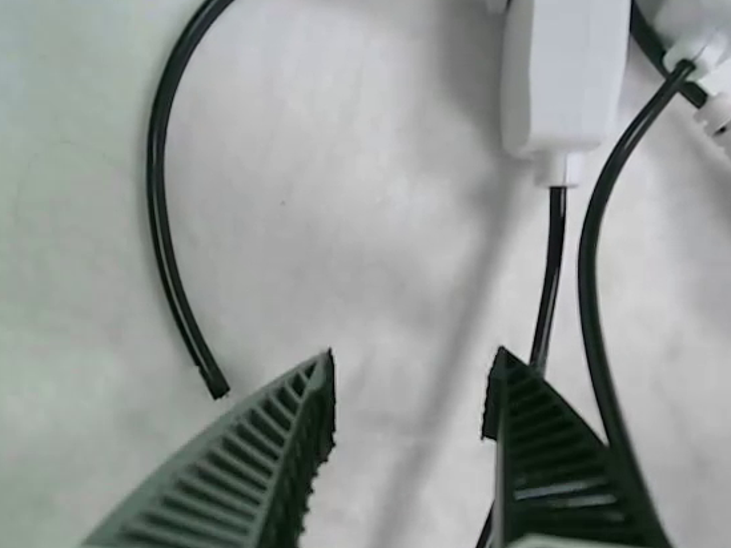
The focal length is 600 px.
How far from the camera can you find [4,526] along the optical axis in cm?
16.3

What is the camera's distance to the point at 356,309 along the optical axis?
154 millimetres

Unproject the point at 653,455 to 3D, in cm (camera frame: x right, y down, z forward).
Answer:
(7.2, 4.6, 15.5)

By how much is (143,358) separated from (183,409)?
1.7 cm

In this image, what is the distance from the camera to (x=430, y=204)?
0.151 metres

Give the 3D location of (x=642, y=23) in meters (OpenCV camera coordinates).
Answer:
(0.066, -0.060, 0.144)

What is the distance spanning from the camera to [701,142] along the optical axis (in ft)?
0.484

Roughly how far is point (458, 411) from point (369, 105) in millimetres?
81

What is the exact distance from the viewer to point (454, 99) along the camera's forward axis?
14.8 cm

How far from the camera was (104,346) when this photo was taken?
0.159 metres

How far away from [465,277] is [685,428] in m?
0.067

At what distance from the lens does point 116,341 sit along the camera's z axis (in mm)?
158

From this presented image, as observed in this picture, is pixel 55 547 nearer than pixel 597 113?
No

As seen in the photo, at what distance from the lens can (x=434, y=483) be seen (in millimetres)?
158

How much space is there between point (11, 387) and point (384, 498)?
0.334ft

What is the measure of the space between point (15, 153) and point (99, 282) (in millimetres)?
39

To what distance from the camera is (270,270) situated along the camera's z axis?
0.154m

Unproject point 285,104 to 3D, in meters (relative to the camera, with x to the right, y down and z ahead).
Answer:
(-0.020, -0.042, 0.150)

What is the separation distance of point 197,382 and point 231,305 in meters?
0.022
